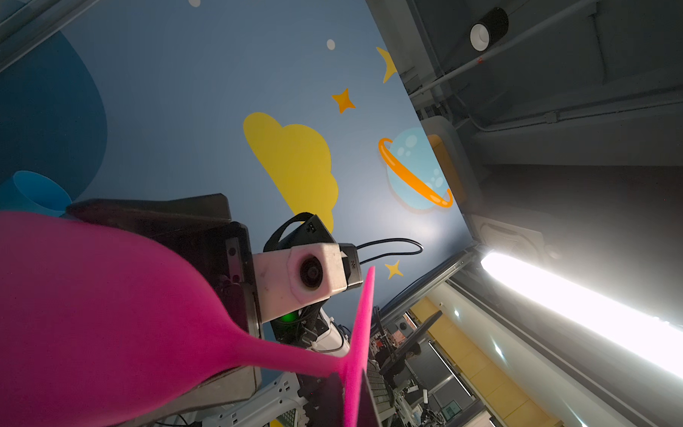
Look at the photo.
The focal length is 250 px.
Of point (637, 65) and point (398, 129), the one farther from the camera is point (637, 65).
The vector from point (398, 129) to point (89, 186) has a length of 77.9 centimeters.
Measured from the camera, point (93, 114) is 59.0 centimeters away.
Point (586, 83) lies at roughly 211.3 centimeters from the camera.
